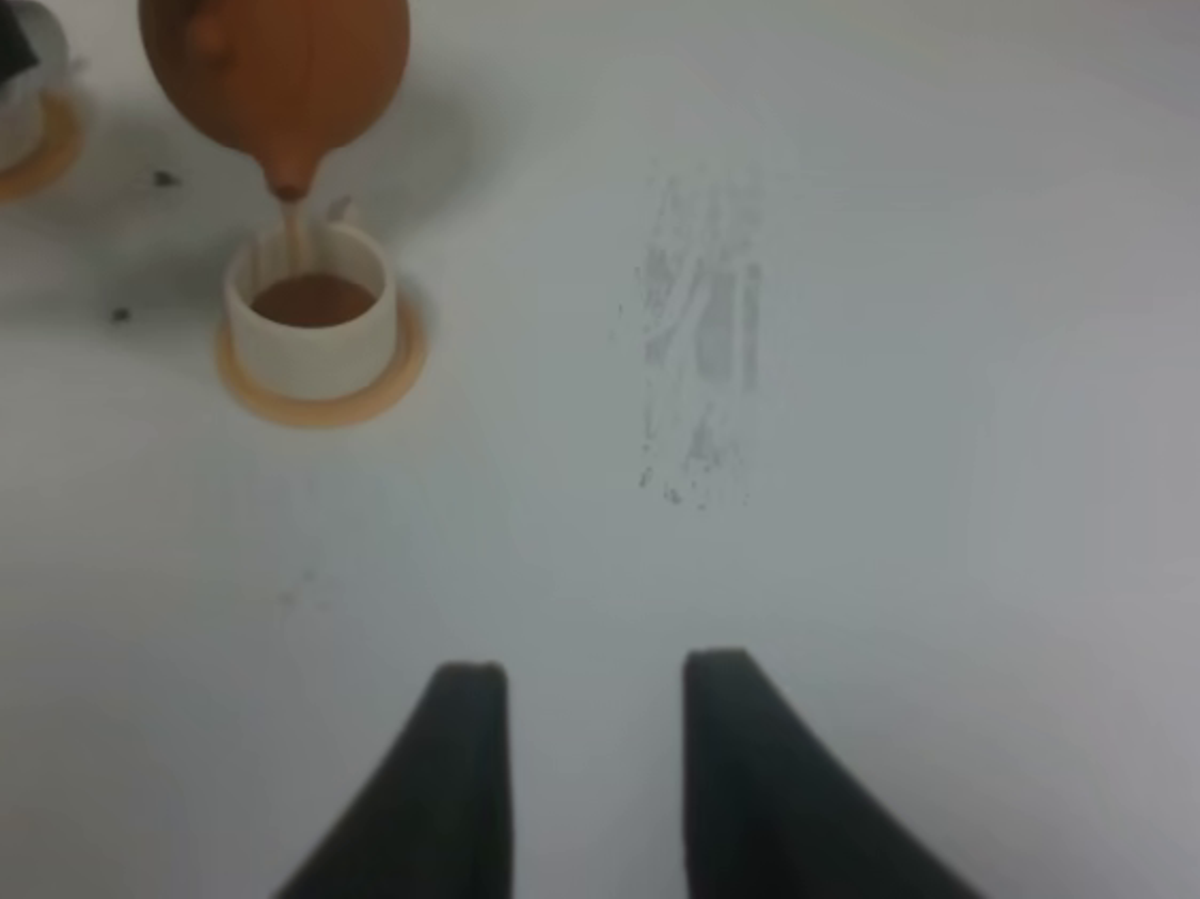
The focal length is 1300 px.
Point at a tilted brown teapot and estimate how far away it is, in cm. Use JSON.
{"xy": [278, 7], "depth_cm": 35.6}
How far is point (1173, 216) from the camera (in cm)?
56.2
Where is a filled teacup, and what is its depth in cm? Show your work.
Pixel: (306, 308)
Endpoints: (306, 220), (316, 399)
Span in the image = √((316 - 306)² + (399 - 220)²) = 179 px
Actual span ≈ 6.3 cm
Distance = focal length × actual span / span in the image = 1300 × 6.3 / 179 = 45.8 cm
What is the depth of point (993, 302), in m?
0.518
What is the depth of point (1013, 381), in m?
0.492
